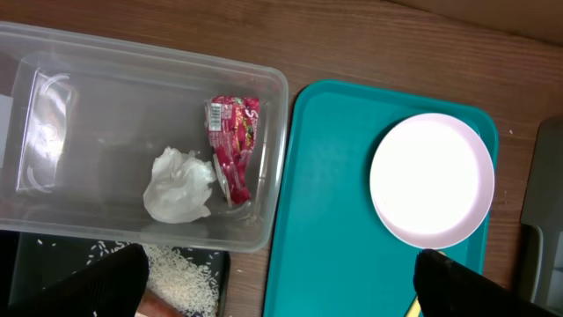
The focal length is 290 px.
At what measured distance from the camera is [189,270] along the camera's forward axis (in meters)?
0.371

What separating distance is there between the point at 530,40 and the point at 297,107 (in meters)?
0.389

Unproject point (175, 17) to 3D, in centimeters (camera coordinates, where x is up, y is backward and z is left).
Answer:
(19.0, -38.1, 14.4)

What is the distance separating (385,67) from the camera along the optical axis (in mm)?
414

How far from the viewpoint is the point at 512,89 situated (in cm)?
43.8

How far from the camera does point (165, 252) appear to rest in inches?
14.57

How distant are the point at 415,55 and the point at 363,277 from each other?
331mm

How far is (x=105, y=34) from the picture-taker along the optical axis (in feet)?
1.217

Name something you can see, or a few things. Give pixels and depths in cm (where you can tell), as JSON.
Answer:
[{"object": "napkin", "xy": [180, 186], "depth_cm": 31.5}, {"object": "red wrapper", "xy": [236, 145], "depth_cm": 36.2}, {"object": "clear tub", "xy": [106, 88]}]

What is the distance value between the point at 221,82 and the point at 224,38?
0.331ft

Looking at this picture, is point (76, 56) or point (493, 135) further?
point (493, 135)

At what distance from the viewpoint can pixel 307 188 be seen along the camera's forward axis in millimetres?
394

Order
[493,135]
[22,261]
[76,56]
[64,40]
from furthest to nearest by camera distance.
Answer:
1. [493,135]
2. [22,261]
3. [76,56]
4. [64,40]

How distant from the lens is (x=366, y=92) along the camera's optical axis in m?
0.399

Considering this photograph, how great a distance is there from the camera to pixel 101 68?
1.126 ft

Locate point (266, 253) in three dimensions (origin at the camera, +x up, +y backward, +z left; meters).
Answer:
(-0.128, -0.387, 0.022)

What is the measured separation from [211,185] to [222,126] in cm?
7.5

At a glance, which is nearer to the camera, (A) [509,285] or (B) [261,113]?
(B) [261,113]
